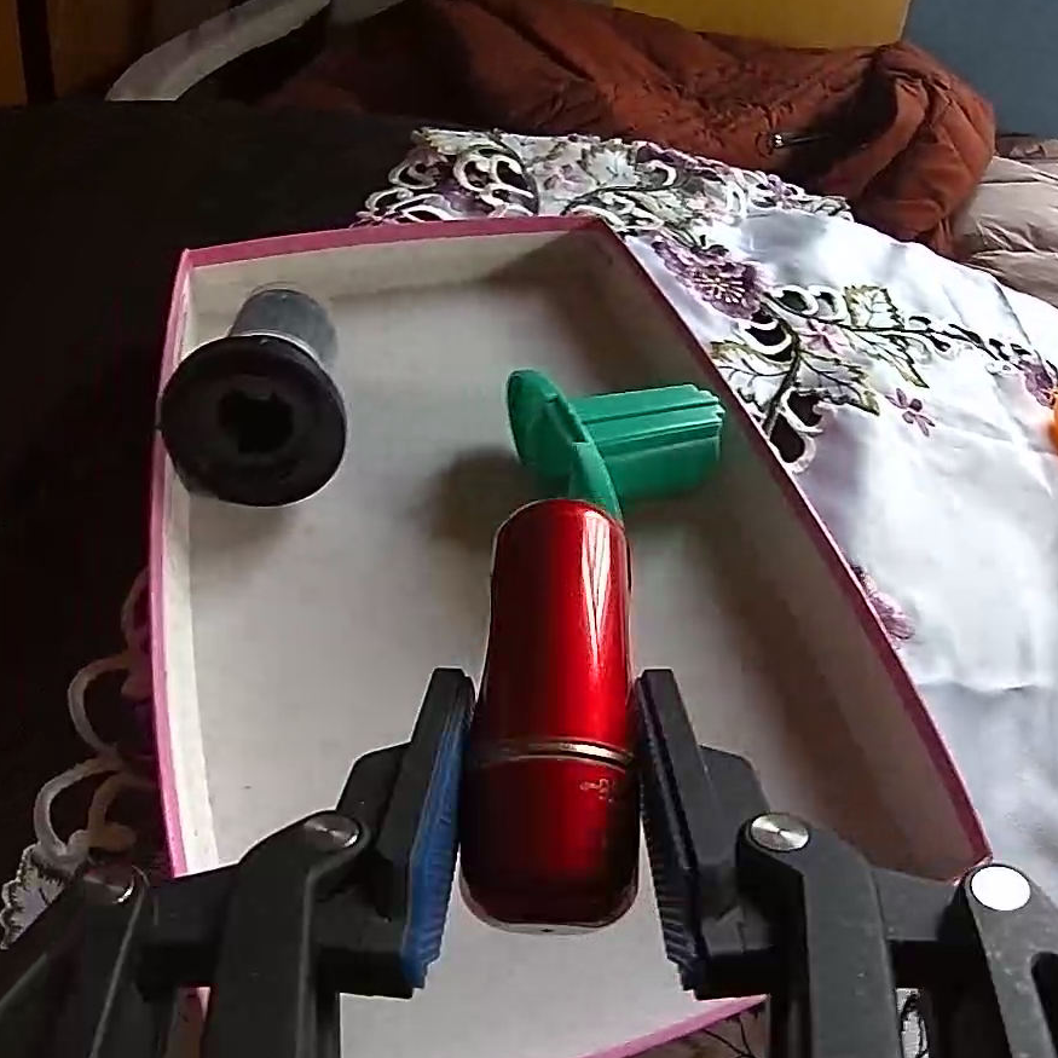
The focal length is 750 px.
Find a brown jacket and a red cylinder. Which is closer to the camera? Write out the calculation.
Brown jacket: pixel (885, 131), depth ≈ 60.7 cm
Red cylinder: pixel (550, 830), depth ≈ 8.9 cm
Comparison: 8.9 < 60.7
Closer: red cylinder
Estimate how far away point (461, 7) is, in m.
0.69
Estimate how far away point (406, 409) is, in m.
0.26
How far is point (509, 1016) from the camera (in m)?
0.14
